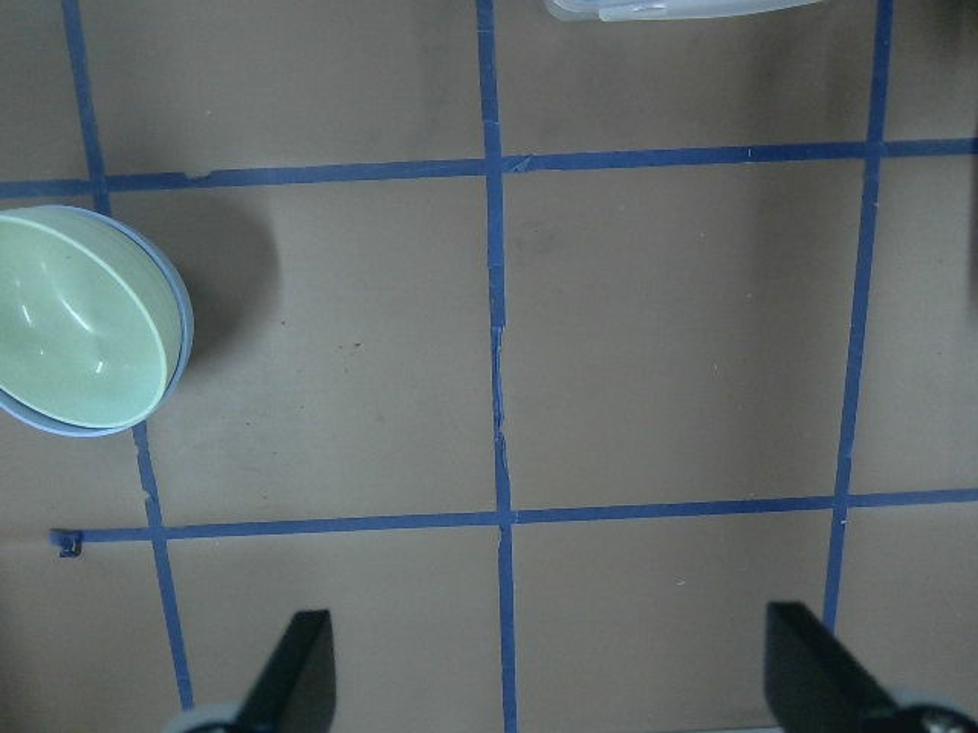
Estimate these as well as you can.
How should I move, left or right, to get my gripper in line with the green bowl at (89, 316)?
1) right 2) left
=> 2)
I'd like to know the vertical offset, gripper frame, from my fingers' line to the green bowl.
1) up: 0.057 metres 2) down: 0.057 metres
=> 1)
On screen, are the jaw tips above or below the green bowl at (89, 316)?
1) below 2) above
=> 1)
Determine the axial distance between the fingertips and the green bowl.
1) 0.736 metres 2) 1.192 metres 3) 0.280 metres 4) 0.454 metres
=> 3)
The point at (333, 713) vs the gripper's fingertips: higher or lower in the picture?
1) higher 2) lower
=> 2)
